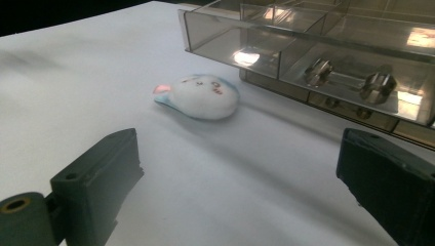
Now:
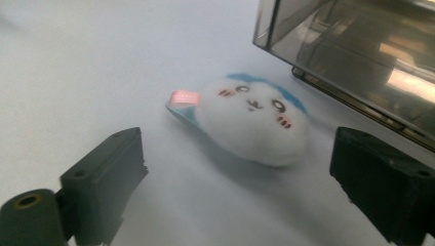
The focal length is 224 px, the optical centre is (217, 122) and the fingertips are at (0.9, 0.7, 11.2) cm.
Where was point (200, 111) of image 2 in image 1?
[172, 94]
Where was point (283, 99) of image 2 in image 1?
[219, 82]
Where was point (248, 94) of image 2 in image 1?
[198, 79]
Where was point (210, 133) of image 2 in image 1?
[177, 105]
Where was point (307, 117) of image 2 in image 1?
[236, 92]
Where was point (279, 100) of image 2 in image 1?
[216, 82]
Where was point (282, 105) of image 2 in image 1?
[218, 84]
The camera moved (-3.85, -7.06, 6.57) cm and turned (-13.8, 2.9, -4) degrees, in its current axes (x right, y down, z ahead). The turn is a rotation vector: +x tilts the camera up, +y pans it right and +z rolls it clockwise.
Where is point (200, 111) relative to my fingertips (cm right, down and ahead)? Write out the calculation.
In image 1: (172, 94)
Lens distortion: small
With the camera's turn undone = (172, 94) rotated by (13.8, -2.9, 4) degrees = (161, 32)
Disparity in y = 32 − 111 = -79 px
Pixels from centre = 32 − 122 = -90 px
Depth = (focal length × move down − pixels from centre × move ahead) / disparity = (224 × (-7.06) − (-90) × 6.57) / (-79) = (-1581.44 − (-591.3)) / (-79) = -990.14 / (-79) = 12.5 cm
Right of the camera = (x − centre x) × depth / focal length = (200 − 217) × 12.5 / 224 = -0.9 cm
Down from the camera = (y − centre y) × depth / focal length = (111 − 122) × 12.5 / 224 = -0.6 cm
From the fingertips = (right, down, depth) − fingertips = (-0.9, -0.6, 12.5) − (0.9, 0.7, 11.2) = (-1.8, -1.3, 1.3) cm
Between the fingers? no
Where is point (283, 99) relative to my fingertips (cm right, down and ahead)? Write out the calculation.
In image 1: (219, 82)
Lens distortion: small
With the camera's turn undone = (219, 82) rotated by (13.8, -2.9, 4) degrees = (212, 22)
Disparity in y = 22 − 99 = -77 px
Pixels from centre = 22 − 122 = -100 px
Depth = (focal length × move down − pixels from centre × move ahead) / disparity = (224 × (-7.06) − (-100) × 6.57) / (-77) = (-1581.44 − (-657)) / (-77) = -924.44 / (-77) = 12.0 cm
Right of the camera = (x − centre x) × depth / focal length = (283 − 217) × 12.0 / 224 = 3.5 cm
Down from the camera = (y − centre y) × depth / focal length = (99 − 122) × 12.0 / 224 = -1.2 cm
From the fingertips = (right, down, depth) − fingertips = (3.5, -1.2, 12.0) − (0.9, 0.7, 11.2) = (2.6, -1.9, 0.8) cm
Between the fingers? maybe
